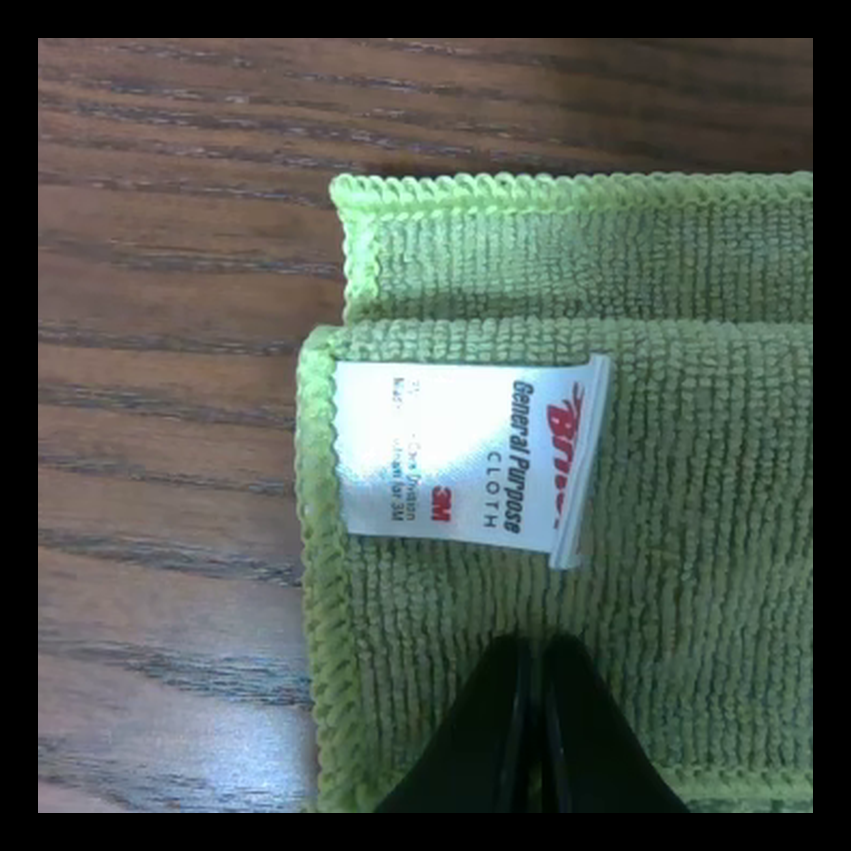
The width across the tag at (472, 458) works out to 0.9 inches.
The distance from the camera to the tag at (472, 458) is 3.4 inches.
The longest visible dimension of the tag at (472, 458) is 1.3 inches.
